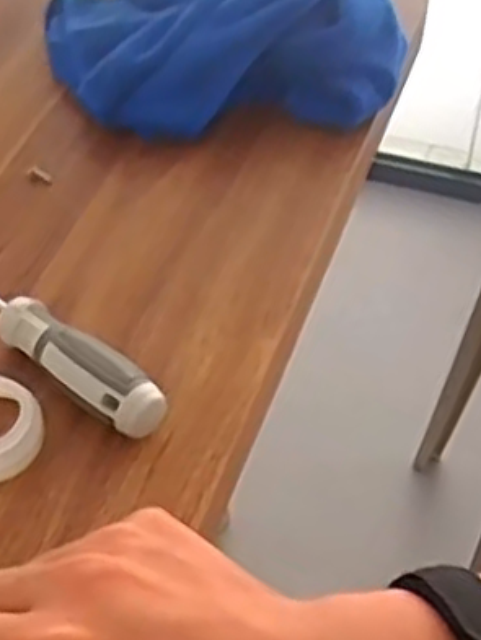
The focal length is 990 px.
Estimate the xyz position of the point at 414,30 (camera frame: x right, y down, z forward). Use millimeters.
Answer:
(108, -180, 615)

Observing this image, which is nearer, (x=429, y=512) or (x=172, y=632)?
(x=172, y=632)

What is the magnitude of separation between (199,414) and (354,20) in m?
0.246

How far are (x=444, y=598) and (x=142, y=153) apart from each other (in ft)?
1.006

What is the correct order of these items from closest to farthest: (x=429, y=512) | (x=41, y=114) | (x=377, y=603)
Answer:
1. (x=377, y=603)
2. (x=41, y=114)
3. (x=429, y=512)

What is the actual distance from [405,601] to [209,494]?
0.098 metres

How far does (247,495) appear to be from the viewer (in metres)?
1.286

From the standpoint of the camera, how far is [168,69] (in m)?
0.522

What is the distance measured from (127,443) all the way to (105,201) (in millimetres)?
155

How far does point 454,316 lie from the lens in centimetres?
135.3

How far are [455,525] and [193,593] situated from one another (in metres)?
1.043

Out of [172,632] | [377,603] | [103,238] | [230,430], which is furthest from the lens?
[103,238]

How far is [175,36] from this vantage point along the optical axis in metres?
0.525

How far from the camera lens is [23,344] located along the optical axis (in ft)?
1.419

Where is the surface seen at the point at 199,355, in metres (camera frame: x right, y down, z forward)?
(-0.018, 0.016, 0.443)

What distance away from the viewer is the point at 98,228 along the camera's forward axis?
1.636 feet

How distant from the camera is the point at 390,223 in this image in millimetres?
1464

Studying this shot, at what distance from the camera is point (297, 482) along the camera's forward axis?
127.9cm

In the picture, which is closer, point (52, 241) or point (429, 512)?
point (52, 241)

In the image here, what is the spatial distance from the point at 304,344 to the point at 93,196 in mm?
778

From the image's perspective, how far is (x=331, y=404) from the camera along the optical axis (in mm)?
1264

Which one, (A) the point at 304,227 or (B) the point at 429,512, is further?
(B) the point at 429,512

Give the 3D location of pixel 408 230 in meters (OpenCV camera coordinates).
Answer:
(0.247, -0.133, 1.470)
